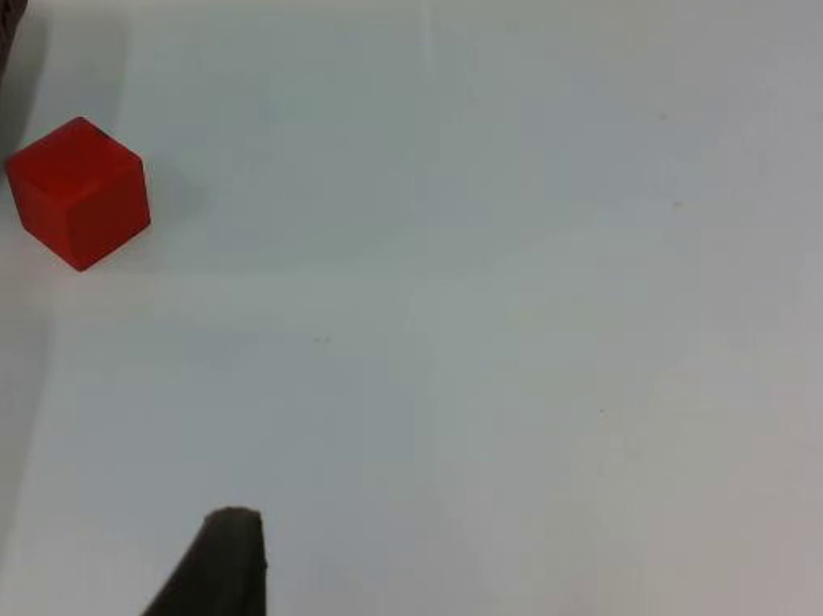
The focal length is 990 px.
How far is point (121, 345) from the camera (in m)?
0.485
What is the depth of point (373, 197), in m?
0.553
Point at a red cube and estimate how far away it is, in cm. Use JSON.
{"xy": [80, 192], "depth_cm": 48.7}
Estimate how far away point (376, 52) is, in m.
0.638
